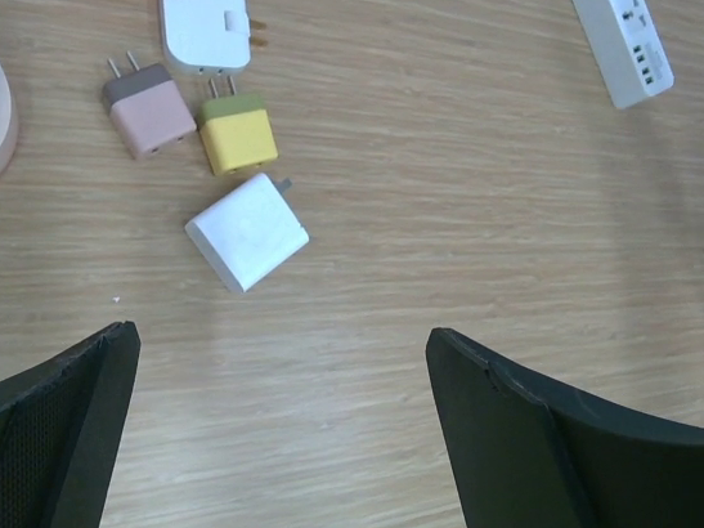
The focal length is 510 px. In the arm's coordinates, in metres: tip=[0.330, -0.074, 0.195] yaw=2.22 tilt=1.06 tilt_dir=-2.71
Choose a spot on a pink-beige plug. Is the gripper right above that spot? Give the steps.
Pink-beige plug: pixel (151, 116)
Spot straight below the gripper: (181, 341)
Gap right in the picture ~ -0.027 m
Gap up in the picture ~ 0.130 m
Picture right, in the arm's axes = (cos(yaw), sin(yaw)) = (cos(2.22), sin(2.22)) = (-0.605, 0.797)
Picture up, in the arm's axes = (-sin(yaw), cos(yaw)) = (-0.797, -0.605)
Move = gap right * picture right + gap up * picture up = -0.027 * (-0.605, 0.797) + 0.130 * (-0.797, -0.605) = (-0.087, -0.100) m
Goal = tip + move = (0.330, -0.074) + (-0.087, -0.100) = (0.243, -0.174) m
Length of the move = sqrt((-0.087)**2 + (-0.100)**2) = 0.133 m
Lined up (within 0.02 m)? 0.133 >= 0.02, so no
